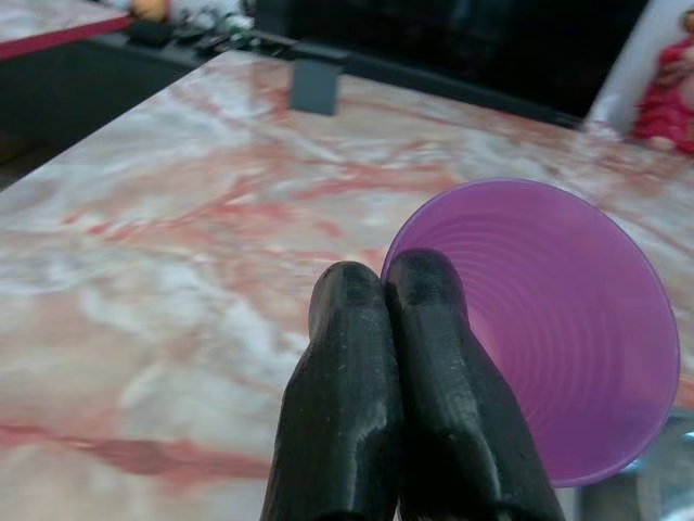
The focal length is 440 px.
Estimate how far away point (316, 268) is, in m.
0.339
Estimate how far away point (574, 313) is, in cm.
13.3
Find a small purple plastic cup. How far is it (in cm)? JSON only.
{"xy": [569, 309], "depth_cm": 13.4}
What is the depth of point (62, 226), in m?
0.323
